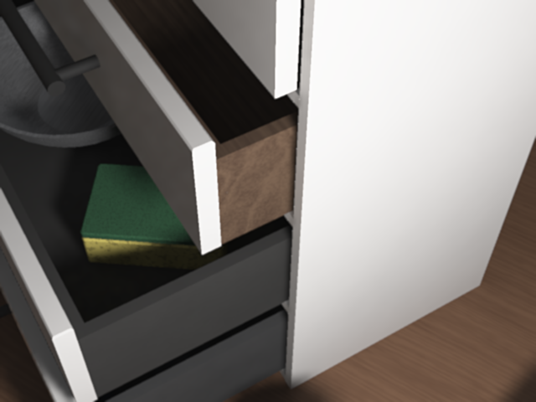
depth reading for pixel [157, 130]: 17.6 inches
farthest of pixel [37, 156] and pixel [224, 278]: pixel [37, 156]
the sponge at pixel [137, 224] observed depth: 22.2 inches
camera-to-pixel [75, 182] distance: 24.8 inches
